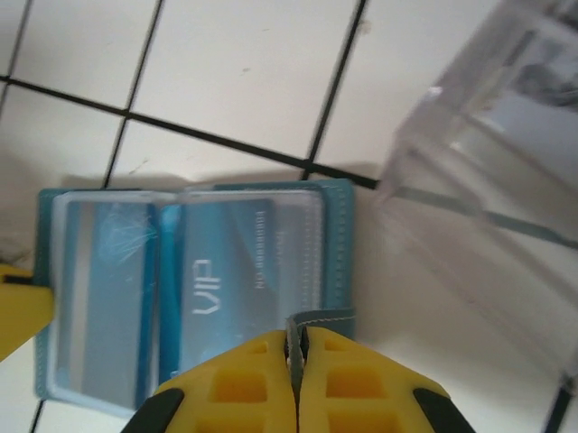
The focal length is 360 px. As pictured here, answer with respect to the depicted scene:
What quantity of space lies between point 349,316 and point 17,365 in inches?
7.35

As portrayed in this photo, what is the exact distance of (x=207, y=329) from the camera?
0.13 m

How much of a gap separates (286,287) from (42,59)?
0.641ft

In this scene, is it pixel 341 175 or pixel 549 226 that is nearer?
pixel 549 226

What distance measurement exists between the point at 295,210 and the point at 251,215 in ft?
0.06

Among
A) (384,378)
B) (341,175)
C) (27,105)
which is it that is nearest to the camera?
(384,378)

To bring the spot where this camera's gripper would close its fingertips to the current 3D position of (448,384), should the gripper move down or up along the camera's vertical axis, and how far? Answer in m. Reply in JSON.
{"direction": "down", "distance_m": 0.020}

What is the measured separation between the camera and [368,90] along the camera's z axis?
13.1 cm

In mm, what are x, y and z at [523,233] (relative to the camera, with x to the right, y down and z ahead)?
(73, 4, 110)

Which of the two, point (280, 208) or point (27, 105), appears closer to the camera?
point (280, 208)

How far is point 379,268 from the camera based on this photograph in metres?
0.13

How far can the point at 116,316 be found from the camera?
0.15 m

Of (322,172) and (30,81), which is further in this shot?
(30,81)

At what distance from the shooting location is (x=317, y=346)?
80 mm

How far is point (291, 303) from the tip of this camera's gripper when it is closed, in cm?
3.1

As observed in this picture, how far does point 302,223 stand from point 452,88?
0.226 feet

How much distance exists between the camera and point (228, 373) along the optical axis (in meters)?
0.07

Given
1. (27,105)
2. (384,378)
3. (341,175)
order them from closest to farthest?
1. (384,378)
2. (341,175)
3. (27,105)

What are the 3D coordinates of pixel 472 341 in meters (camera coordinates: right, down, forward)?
(0.059, 0.039, 0.114)

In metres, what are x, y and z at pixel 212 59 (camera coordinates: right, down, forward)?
(-0.034, -0.072, 0.158)

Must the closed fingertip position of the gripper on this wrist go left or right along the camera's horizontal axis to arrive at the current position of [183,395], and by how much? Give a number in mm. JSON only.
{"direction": "left", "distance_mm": 20}

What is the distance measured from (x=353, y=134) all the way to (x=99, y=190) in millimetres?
118

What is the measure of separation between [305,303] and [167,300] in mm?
58

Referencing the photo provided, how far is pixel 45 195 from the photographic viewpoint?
17.3 centimetres

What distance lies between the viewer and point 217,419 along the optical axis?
0.188 ft

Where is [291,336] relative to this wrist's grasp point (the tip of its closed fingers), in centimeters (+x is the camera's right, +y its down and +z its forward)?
(-0.1, -0.7, -0.8)

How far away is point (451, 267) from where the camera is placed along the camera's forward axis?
11.8 cm
